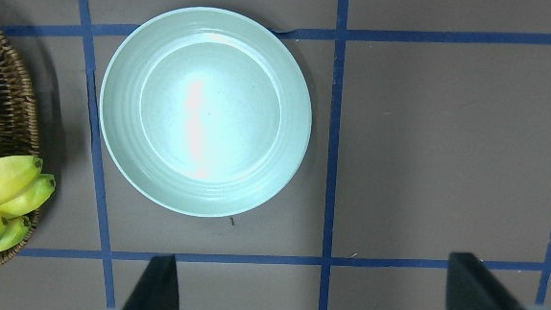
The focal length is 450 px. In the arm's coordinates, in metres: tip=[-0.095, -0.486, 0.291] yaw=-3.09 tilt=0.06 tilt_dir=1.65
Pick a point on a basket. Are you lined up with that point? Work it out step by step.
Basket: pixel (10, 133)
Where the gripper would land: (297, 119)
Offset right in the picture ≈ -0.281 m
Offset up in the picture ≈ -0.012 m
Picture right, in the arm's axes = (cos(yaw), sin(yaw)) = (cos(-3.09), sin(-3.09)) = (-0.999, -0.052)
Picture up, in the arm's axes = (-sin(yaw), cos(yaw)) = (0.052, -0.999)
Move = offset right × picture right + offset up × picture up = -0.281 × (-0.999, -0.052) + (-0.012) × (0.052, -0.999) = (0.280, 0.027) m
Target = tip + move = (-0.095, -0.486) + (0.280, 0.027) = (0.185, -0.459) m
Distance to move = √(0.280² + 0.027²) = 0.281 m
Lined up (within 0.02 m)? 0.281 ≥ 0.02, so no
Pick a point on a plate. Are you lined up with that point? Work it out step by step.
Plate: pixel (204, 107)
Where the gripper would land: (297, 119)
Offset right in the picture ≈ -0.090 m
Offset up in the picture ≈ 0.011 m
Picture right, in the arm's axes = (cos(yaw), sin(yaw)) = (cos(-3.09), sin(-3.09)) = (-0.999, -0.052)
Picture up, in the arm's axes = (-sin(yaw), cos(yaw)) = (0.052, -0.999)
Move = offset right × picture right + offset up × picture up = -0.090 × (-0.999, -0.052) + 0.011 × (0.052, -0.999) = (0.090, -0.006) m
Target = tip + move = (-0.095, -0.486) + (0.090, -0.006) = (-0.005, -0.492) m
Distance to move = √(0.090² + (-0.006)²) = 0.090 m
Lined up (within 0.02 m)? 0.090 ≥ 0.02, so no
